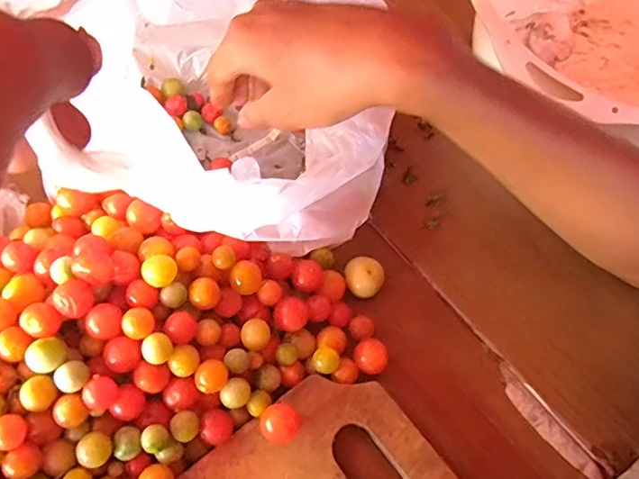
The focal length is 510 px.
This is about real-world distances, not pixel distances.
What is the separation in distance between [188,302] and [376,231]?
0.150m

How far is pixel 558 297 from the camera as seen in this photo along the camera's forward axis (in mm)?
366

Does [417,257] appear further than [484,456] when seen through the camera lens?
Yes

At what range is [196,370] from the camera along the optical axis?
11.21 inches

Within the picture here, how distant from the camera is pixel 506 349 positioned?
1.132 ft

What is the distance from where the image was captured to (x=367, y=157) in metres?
0.329

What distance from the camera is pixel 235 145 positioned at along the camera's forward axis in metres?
0.398

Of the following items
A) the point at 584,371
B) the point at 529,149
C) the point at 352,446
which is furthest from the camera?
the point at 584,371

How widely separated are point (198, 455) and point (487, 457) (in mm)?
173

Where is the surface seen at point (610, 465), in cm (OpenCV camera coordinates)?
(18.0, 14.0, 31.8)

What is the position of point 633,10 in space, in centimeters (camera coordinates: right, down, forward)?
(28.7, -21.0, 47.2)

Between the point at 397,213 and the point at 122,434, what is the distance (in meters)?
0.232

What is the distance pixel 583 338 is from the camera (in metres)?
0.353

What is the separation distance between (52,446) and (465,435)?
236 millimetres

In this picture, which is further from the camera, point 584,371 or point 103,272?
point 584,371

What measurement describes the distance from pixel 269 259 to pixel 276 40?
133mm

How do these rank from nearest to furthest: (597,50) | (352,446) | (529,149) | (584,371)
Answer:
(529,149) < (352,446) < (584,371) < (597,50)

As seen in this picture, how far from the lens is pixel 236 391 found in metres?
0.289

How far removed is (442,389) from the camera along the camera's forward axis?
1.090ft

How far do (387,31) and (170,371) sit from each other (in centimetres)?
20.9

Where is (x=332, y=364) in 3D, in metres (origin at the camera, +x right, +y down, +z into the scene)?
(0.008, 0.075, 0.310)

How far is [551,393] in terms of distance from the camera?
0.335 m

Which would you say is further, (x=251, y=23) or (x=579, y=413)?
(x=579, y=413)
